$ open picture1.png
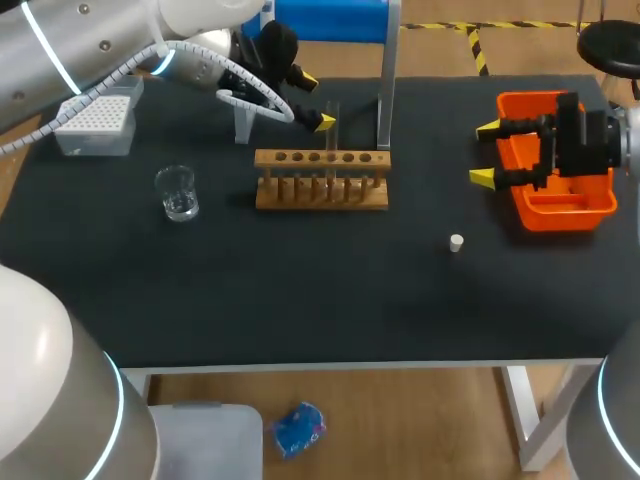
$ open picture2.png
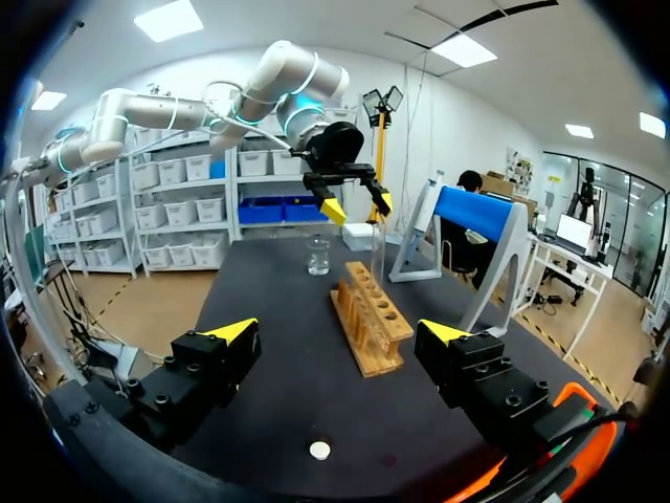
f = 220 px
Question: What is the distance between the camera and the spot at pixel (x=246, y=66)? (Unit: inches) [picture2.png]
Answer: 69.2

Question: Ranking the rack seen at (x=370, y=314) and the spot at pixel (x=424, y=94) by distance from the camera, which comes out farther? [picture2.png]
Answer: spot at pixel (x=424, y=94)

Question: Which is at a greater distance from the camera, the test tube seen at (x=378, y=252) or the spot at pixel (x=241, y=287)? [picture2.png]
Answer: spot at pixel (x=241, y=287)

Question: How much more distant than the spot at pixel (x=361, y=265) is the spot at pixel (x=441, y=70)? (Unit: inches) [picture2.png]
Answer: 65.0

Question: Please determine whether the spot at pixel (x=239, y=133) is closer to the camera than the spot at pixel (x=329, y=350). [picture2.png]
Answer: no

